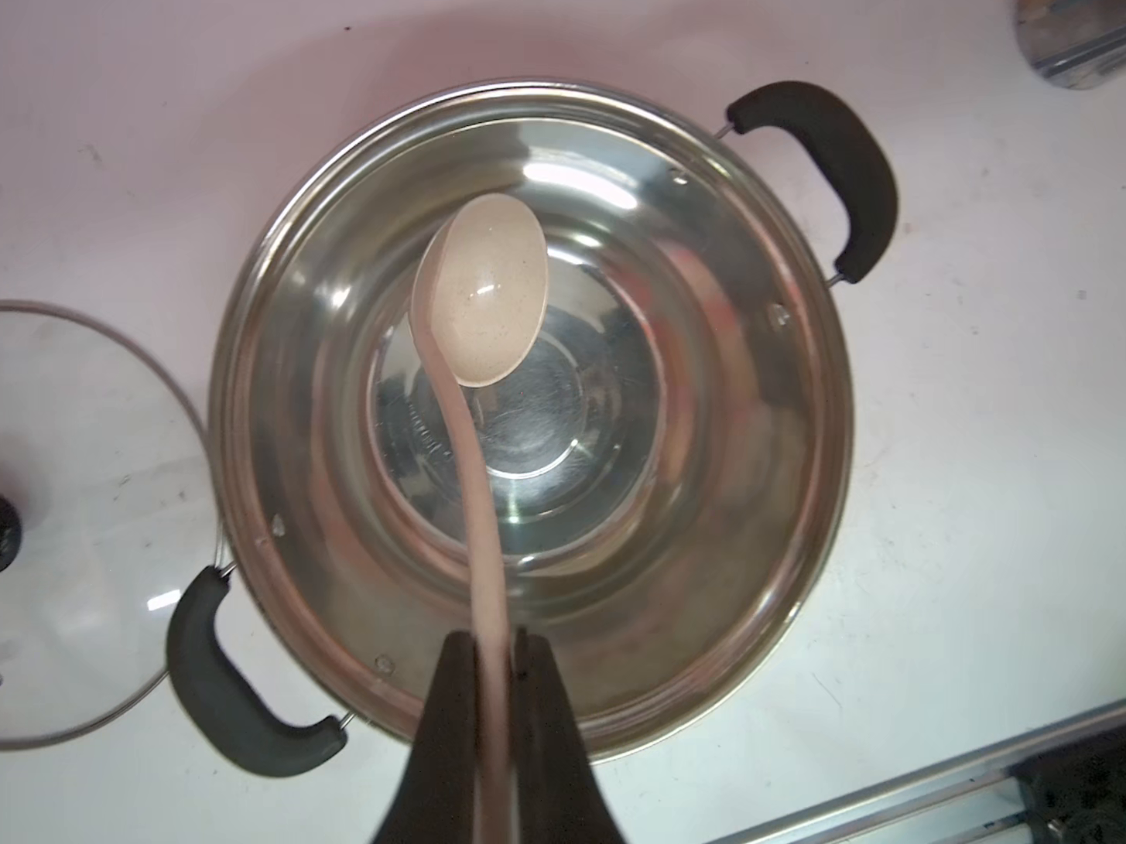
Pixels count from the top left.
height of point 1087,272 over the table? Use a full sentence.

Point 1087,272 is 0.0 centimeters above the table.

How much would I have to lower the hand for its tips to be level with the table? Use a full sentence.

The fingertips are 23.0 centimeters off the table.

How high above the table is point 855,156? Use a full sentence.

Relative to the table, the height of point 855,156 is 11.9 centimeters.

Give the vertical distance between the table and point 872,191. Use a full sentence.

Relative to the table, the height of point 872,191 is 11.7 centimeters.

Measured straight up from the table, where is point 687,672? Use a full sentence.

Relative to the table, the height of point 687,672 is 9.5 centimeters.

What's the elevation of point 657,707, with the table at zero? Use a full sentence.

Point 657,707 is 10.1 centimeters above the table.

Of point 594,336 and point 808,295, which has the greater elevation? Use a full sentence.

Of point 594,336 and point 808,295, point 808,295 is higher.

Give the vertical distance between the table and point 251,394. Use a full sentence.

Relative to the table, the height of point 251,394 is 10.3 centimeters.

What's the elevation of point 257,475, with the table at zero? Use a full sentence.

Measured up from the table, point 257,475 is at 10.2 centimeters.

